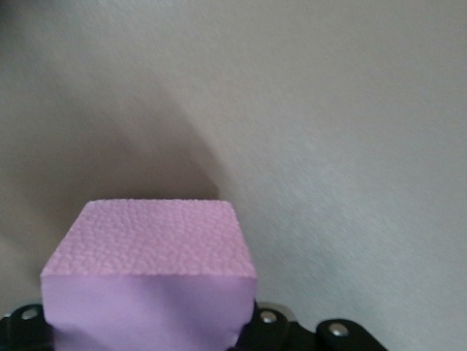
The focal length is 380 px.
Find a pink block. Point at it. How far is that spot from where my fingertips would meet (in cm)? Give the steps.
Where the fingertips would meet: pixel (157, 292), depth ≈ 16.4 cm
Pink block: pixel (149, 279), depth ≈ 10.2 cm
Forward = object depth - fingertip depth = 10.2 - 16.4 = -6.2 cm
Right of the fingertips ≈ 0.2 cm
Down from the fingertips ≈ -2.7 cm
Straight-line distance = sqrt(forward^2 + right^2 + down^2) = sqrt((-6.2)^2 + 0.2^2 + (-2.7)^2) = 6.8 cm
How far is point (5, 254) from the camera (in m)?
0.167
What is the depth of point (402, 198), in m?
0.170
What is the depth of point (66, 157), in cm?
15.9
